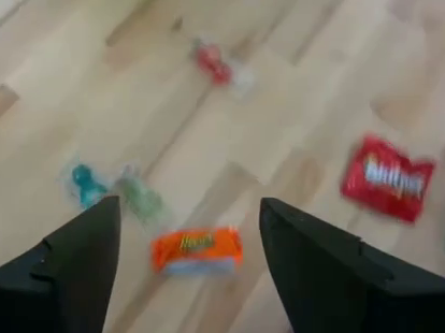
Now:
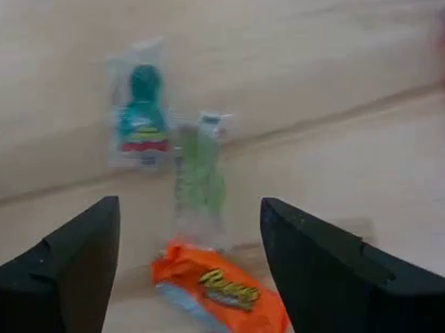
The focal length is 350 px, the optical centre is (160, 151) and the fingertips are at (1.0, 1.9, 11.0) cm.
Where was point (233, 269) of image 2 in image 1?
[192, 230]
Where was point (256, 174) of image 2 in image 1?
[170, 179]
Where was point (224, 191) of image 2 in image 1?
[160, 197]
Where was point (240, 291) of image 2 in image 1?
[202, 238]
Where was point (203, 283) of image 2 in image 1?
[183, 247]
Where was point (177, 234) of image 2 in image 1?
[153, 236]
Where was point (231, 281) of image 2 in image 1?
[195, 236]
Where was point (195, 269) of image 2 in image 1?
[174, 244]
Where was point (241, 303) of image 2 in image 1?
[207, 244]
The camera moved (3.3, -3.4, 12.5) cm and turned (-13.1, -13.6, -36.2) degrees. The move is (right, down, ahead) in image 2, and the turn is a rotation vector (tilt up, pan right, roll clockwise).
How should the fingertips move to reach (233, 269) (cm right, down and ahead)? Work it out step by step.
Same point in image 1: (192, 230)
Lens distortion: small
Corrected for the turn = (192, 230) rotated by (13.1, 13.6, 36.2) degrees = (242, 184)
Shift in y = 184 − 269 = -85 px
Pixels from centre = 184 − 151 = 33 px
Depth = (focal length × move down − pixels from centre × move ahead) ÷ shift = (350 × (-3.4) − 33 × 12.5) ÷ (-85) = (-1190 − 412.5) ÷ (-85) = -1602.5 ÷ (-85) = 18.9 cm
Right of the camera = (x − centre x) × depth ÷ focal length = (233 − 160) × 18.9 ÷ 350 = 3.9 cm
Down from the camera = (y − centre y) × depth ÷ focal length = (269 − 151) × 18.9 ÷ 350 = 6.4 cm
From the fingertips = (right, down, depth) − fingertips = (3.9, 6.4, 18.9) − (1.0, 1.9, 11.0) = (2.9, 4.5, 7.9) cm
Between the fingers? no
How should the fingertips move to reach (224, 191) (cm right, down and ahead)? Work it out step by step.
Same point in image 1: (160, 197)
Lens distortion: small
Corrected for the turn = (160, 197) rotated by (13.1, 13.6, 36.2) degrees = (236, 139)
Shift in y = 139 − 191 = -52 px
Pixels from centre = 139 − 151 = -12 px
Depth = (focal length × move down − pixels from centre × move ahead) ÷ shift = (350 × (-3.4) − (-12) × 12.5) ÷ (-52) = (-1190 − (-150)) ÷ (-52) = -1040 ÷ (-52) = 20.0 cm
Right of the camera = (x − centre x) × depth ÷ focal length = (224 − 160) × 20.0 ÷ 350 = 3.7 cm
Down from the camera = (y − centre y) × depth ÷ focal length = (191 − 151) × 20.0 ÷ 350 = 2.3 cm
From the fingertips = (right, down, depth) − fingertips = (3.7, 2.3, 20.0) − (1.0, 1.9, 11.0) = (2.7, 0.4, 9.0) cm
Between the fingers? no
